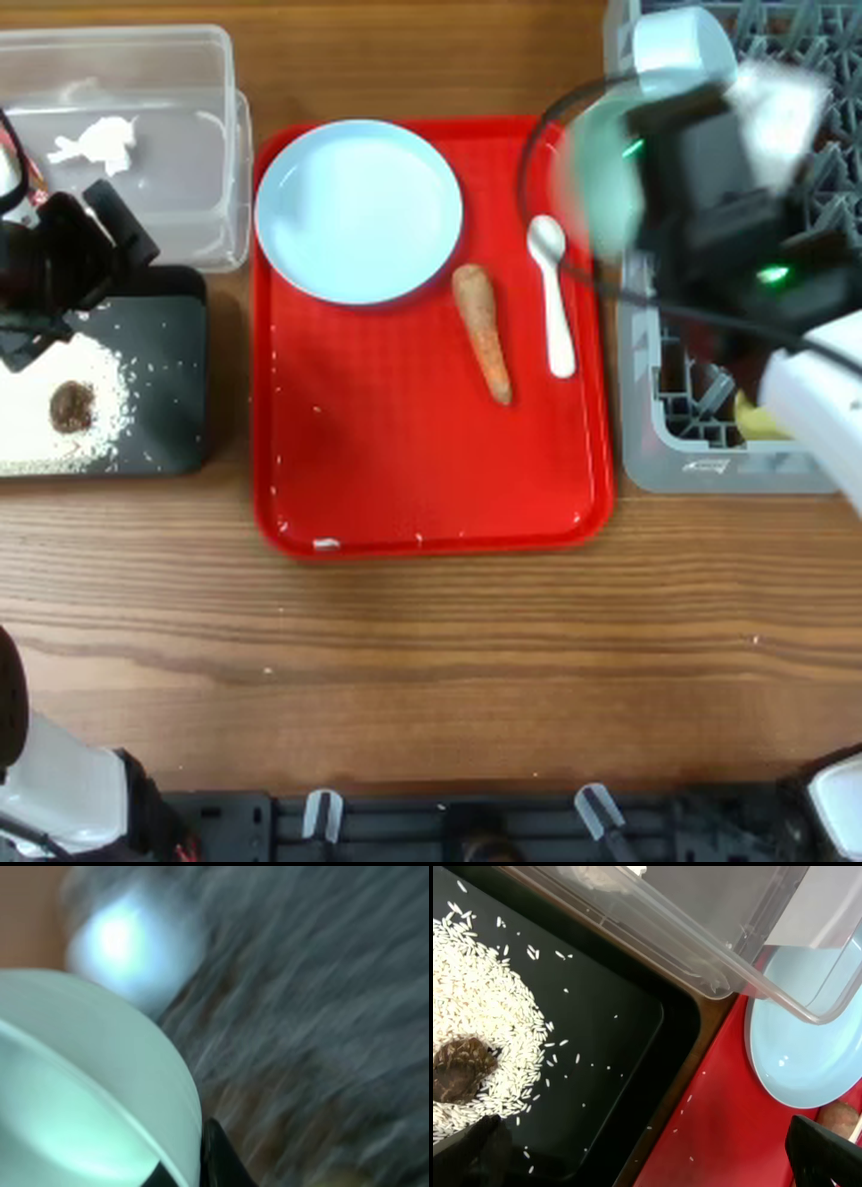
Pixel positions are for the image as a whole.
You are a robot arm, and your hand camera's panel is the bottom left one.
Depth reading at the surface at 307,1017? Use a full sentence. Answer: Seen from the camera, the surface at 307,1017 lies at a depth of 343 millimetres.
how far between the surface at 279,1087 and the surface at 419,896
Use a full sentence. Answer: The Euclidean distance from the surface at 279,1087 to the surface at 419,896 measures 335 millimetres.
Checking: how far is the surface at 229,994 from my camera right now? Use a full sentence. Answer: The z-distance from the camera to the surface at 229,994 is 341 millimetres.
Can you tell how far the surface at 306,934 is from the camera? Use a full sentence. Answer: Along the camera's viewing axis, the surface at 306,934 is 384 millimetres out.
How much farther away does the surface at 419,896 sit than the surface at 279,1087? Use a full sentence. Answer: Compared with the surface at 279,1087, the surface at 419,896 is farther from the lens by 94 millimetres.
